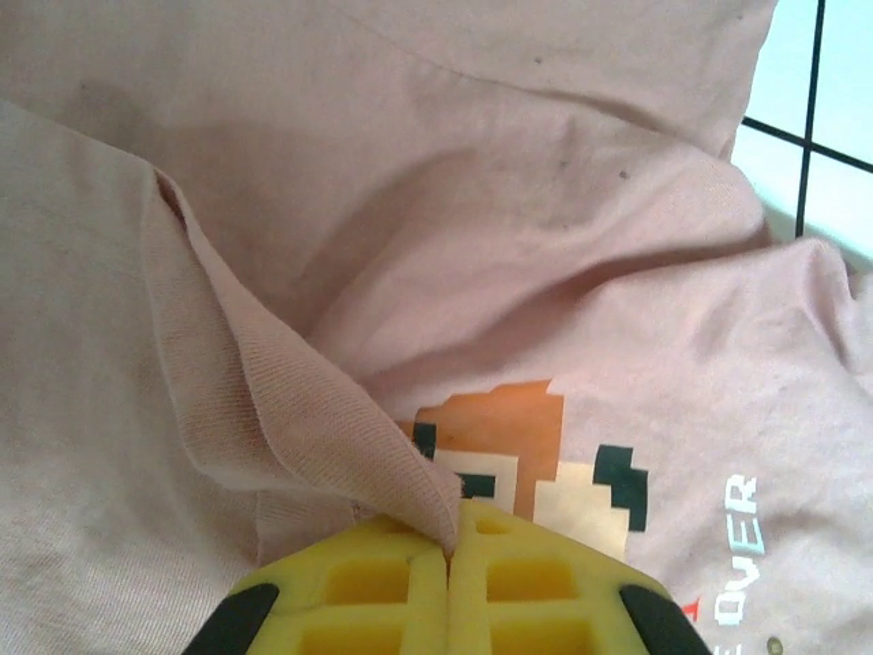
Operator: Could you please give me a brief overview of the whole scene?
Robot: A pale pink piece of fabric, which looks like a garment, lies rumpled across most of the view, with a pixel-style print and some lettering near the lower right. Yellow gripper fingers reach in from the bottom edge, and a light surface with dark lines shows in the top right corner.
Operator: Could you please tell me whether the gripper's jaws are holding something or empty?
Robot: The jaws are closed together, pinching a fold of the fabric.
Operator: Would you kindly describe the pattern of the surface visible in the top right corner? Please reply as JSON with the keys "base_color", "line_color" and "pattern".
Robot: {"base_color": "white", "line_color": "black", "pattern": "grid"}
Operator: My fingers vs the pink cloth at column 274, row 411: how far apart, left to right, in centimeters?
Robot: 2.8 centimetres left.
